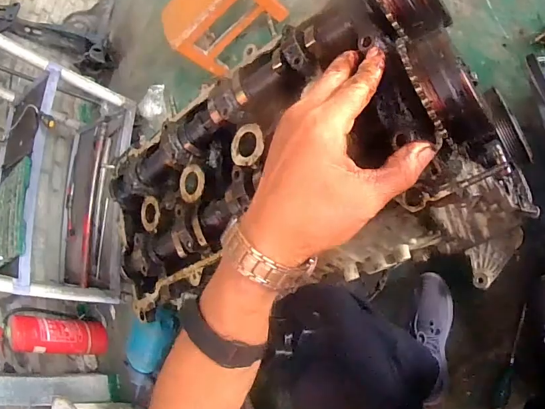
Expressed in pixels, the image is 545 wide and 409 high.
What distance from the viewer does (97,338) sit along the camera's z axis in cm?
123.6

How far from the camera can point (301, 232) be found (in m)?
0.238

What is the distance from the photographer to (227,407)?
312 mm

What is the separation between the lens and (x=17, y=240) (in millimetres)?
932

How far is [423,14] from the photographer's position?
25.3 centimetres

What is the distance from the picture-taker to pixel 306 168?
231 millimetres

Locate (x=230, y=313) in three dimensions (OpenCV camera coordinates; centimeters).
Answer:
(-3.1, 7.3, 27.0)

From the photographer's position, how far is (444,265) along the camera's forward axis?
733 mm

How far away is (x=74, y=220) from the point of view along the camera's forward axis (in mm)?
1377

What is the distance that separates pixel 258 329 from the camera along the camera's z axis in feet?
0.910
